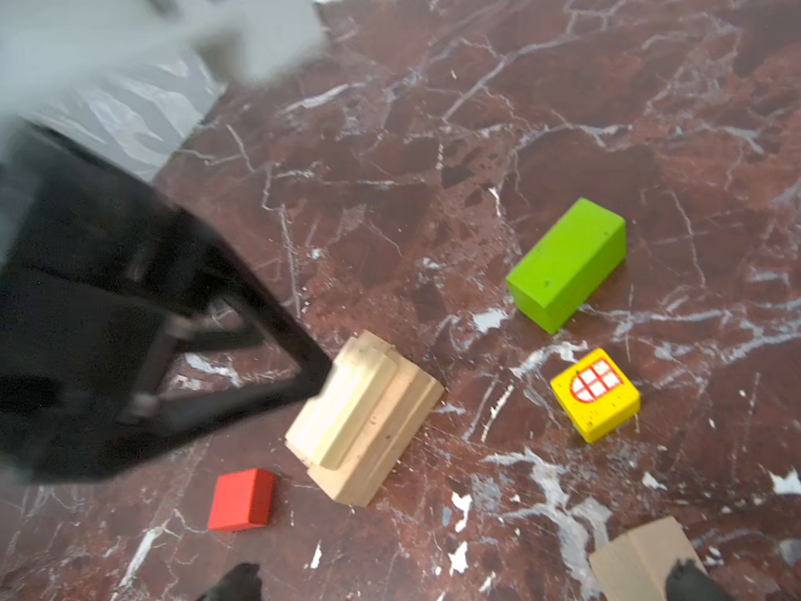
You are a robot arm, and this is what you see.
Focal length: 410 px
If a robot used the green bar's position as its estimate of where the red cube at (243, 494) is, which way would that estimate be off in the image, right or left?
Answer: Right.
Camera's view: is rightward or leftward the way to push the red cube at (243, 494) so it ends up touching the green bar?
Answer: Rightward.
